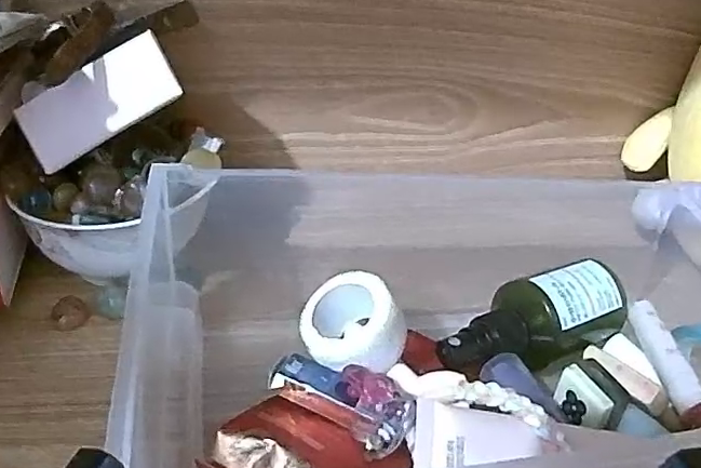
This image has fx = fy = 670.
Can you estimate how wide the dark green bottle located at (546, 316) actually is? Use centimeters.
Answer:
My estimate is 3.9 centimeters.
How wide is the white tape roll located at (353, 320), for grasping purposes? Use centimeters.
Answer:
It measures about 4.1 centimeters.
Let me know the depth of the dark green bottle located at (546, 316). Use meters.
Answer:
Looks like 0.270 meters.
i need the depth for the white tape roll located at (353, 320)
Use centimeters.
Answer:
26.0 centimeters.
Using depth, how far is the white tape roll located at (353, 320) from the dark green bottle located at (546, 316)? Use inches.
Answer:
approx 3.1 inches
